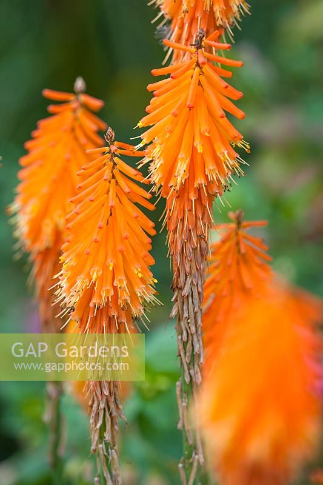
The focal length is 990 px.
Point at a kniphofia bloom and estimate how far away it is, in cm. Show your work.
Location: (53, 183)
Edge pixels: (42, 321), (76, 79)
Size in the image = sqrt((76 - 42)**2 + (321 - 79)**2) = 244 px
True size ~ 13.5 cm
Depth = focal length * true size / size in the image = 990 * 13.5 / 244 = 54.8 cm
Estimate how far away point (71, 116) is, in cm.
53.8
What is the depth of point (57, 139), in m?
0.547
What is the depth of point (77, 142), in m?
0.545
